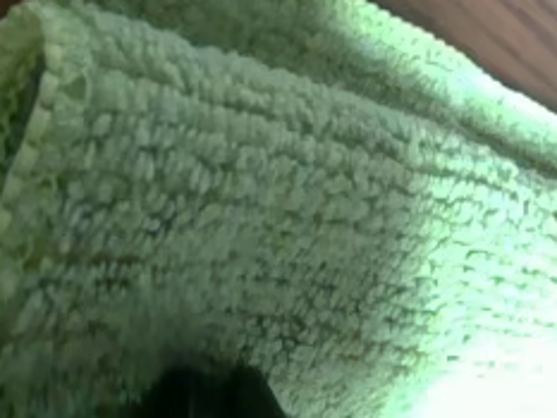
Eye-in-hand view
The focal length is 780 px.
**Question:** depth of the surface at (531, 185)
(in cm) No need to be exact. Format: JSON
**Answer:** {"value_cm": 14}

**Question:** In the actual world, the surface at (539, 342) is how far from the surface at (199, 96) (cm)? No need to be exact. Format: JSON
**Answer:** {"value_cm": 9}

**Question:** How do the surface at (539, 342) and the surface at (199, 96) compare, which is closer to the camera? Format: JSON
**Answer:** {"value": "surface at (199, 96)"}

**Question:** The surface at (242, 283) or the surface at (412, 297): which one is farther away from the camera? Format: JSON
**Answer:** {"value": "surface at (412, 297)"}

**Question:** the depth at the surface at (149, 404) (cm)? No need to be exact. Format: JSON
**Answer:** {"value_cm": 9}

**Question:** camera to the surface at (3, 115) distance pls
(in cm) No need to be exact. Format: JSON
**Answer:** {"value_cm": 8}

